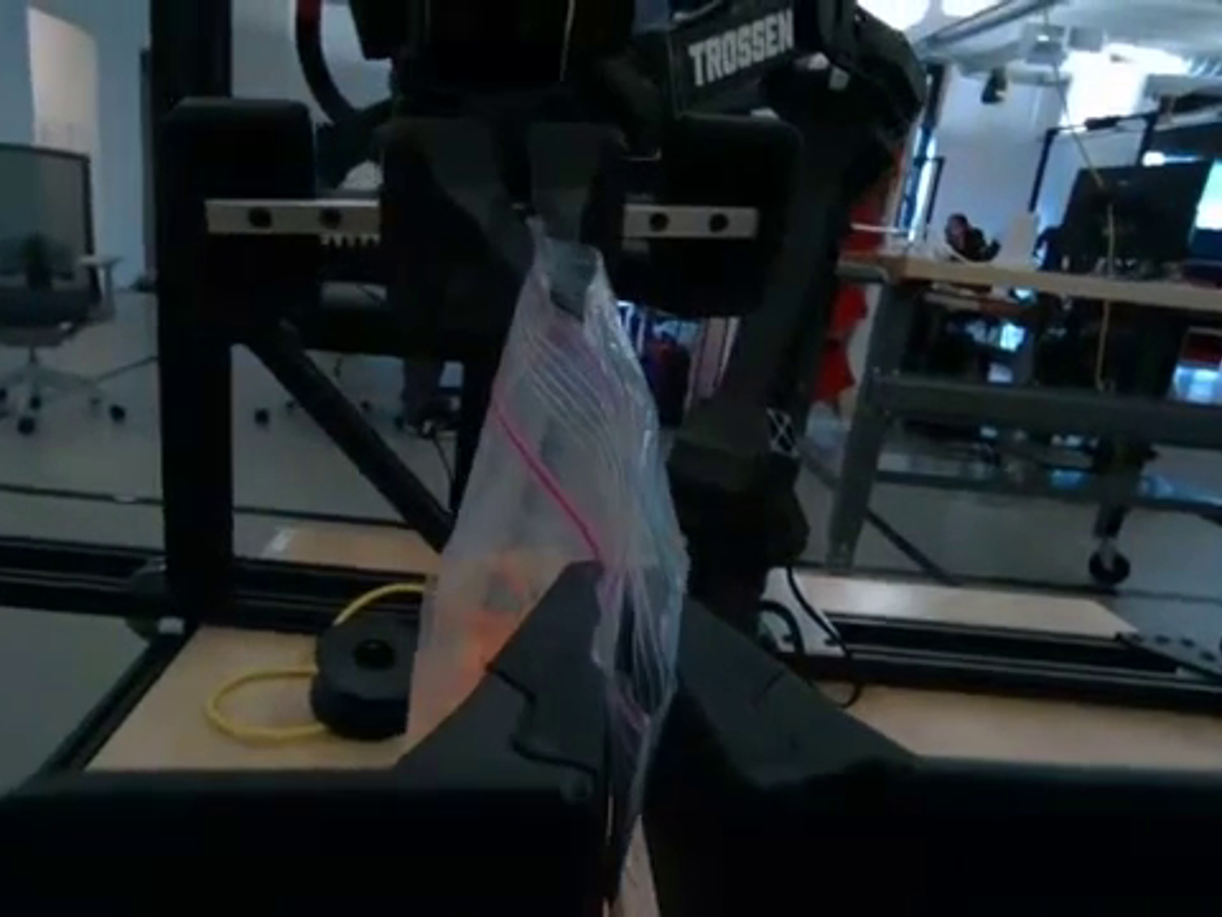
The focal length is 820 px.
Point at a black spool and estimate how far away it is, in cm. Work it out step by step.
Position in the image: (362, 650)
Edge pixels: (355, 739), (368, 618)
Size in the image = √((368 - 355)² + (739 - 618)²) = 122 px
Real size ≈ 7.1 cm
Distance = focal length × real size / size in the image = 820 × 7.1 / 122 = 47.7 cm
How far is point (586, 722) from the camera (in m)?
0.064
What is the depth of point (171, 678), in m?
0.497
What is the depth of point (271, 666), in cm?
52.0
